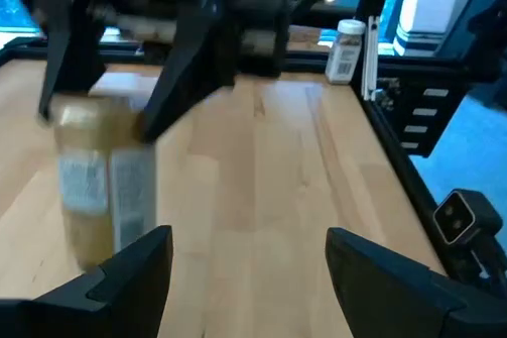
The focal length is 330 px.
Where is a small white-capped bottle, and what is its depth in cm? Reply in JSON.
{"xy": [346, 50], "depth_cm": 58.6}
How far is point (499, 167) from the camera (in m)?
1.695
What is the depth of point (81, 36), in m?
0.207
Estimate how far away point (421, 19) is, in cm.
251.9
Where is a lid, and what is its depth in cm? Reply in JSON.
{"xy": [93, 115], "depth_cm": 16.7}
